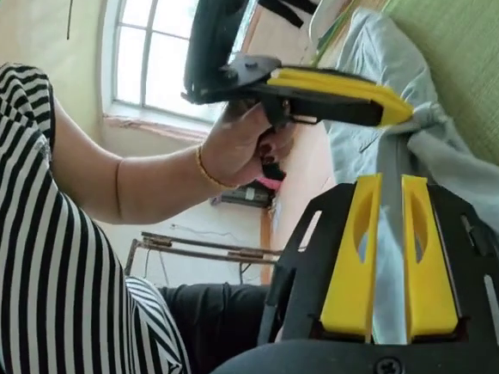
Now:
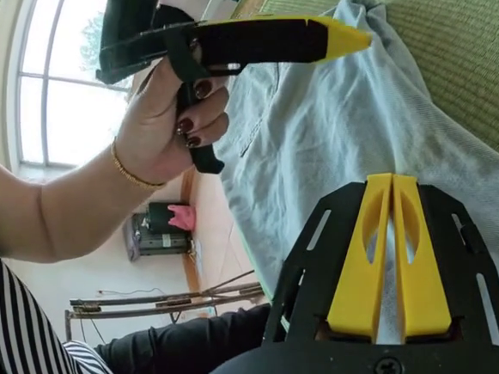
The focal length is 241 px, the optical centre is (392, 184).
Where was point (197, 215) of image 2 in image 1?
[284, 177]
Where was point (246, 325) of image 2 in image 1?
hidden
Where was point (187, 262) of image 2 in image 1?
[265, 217]
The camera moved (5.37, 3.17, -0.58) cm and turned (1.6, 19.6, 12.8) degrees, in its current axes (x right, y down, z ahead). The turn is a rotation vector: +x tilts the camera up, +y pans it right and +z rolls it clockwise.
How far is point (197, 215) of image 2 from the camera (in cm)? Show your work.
Match in image 1: (284, 177)
Lens distortion: too large to triangulate
Depth by eye ~ 249.0 cm
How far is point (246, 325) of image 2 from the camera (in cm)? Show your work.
Match in image 1: hidden, so can't triangulate
Depth by eye ~ 33.5 cm
